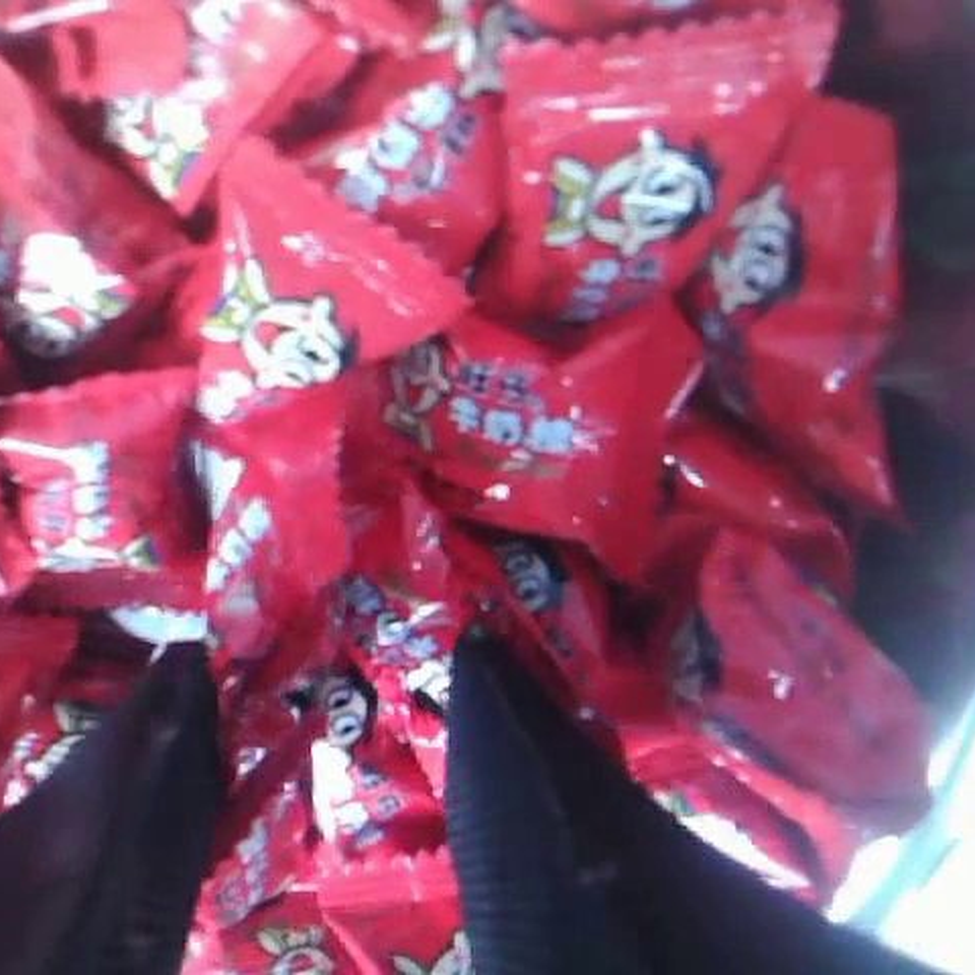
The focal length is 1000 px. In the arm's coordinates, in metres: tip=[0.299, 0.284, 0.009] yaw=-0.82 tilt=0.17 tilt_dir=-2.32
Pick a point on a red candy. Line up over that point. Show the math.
Red candy: pixel (795, 293)
Spot straight below the gripper: (338, 710)
Offset right in the image ≈ 0.043 m
Offset up in the image ≈ 0.053 m
Image right, in the arm's axes = (cos(yaw), sin(yaw)) = (cos(-0.82), sin(-0.82)) = (0.682, -0.731)
Image up, in the arm's axes = (-sin(yaw), cos(yaw)) = (0.731, 0.682)
Move = offset right * image right + offset up * image up = 0.043 * (0.682, -0.731) + 0.053 * (0.731, 0.682) = (0.068, 0.005) m
New position = tip + move = (0.299, 0.284) + (0.068, 0.005) = (0.367, 0.289) m
Distance to move = sqrt(0.068^2 + 0.005^2) = 0.068 m
Lined up to begin with (within 0.02 m)? 0.068 >= 0.02, so no
